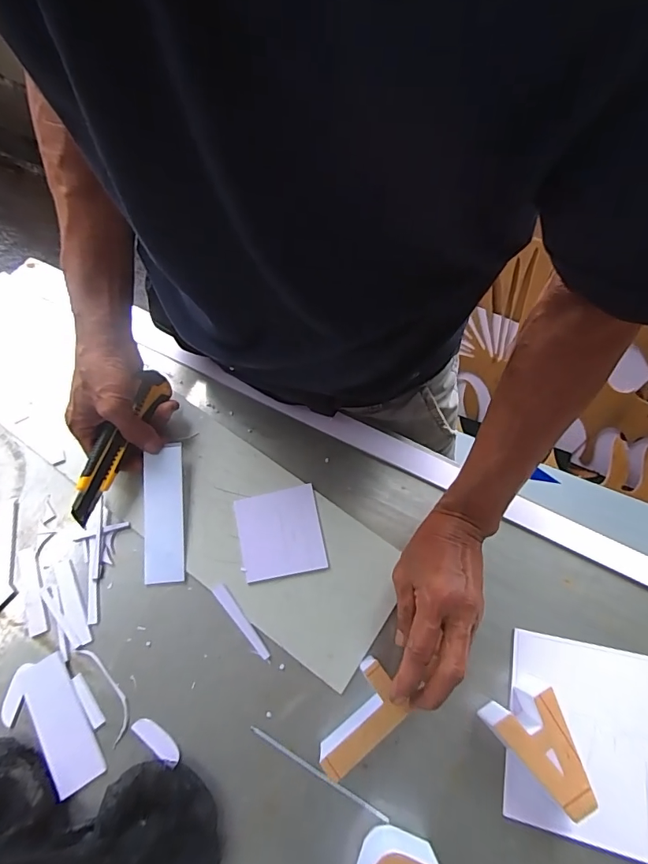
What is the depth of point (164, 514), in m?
0.438
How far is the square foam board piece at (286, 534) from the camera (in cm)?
44.3
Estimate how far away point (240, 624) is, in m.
0.415
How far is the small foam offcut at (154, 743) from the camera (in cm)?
38.4
